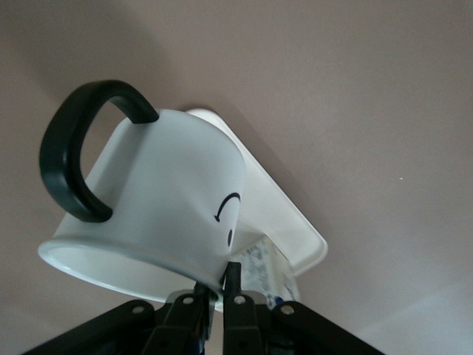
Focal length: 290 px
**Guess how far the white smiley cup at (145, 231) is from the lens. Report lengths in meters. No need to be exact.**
0.12 meters from the camera.

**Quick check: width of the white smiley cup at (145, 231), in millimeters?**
It measures about 93 millimeters.

